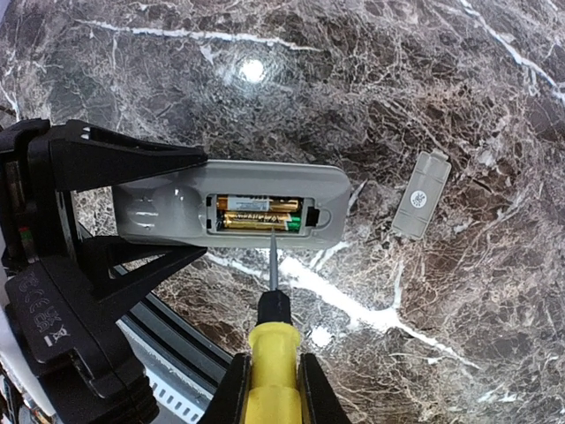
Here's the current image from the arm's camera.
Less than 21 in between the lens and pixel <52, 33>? Yes
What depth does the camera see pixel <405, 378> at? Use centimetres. 21 cm
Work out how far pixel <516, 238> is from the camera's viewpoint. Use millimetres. 170 mm
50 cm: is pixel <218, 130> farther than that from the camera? No
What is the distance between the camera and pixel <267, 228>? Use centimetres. 16 cm
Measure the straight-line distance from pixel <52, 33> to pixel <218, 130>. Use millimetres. 280 mm
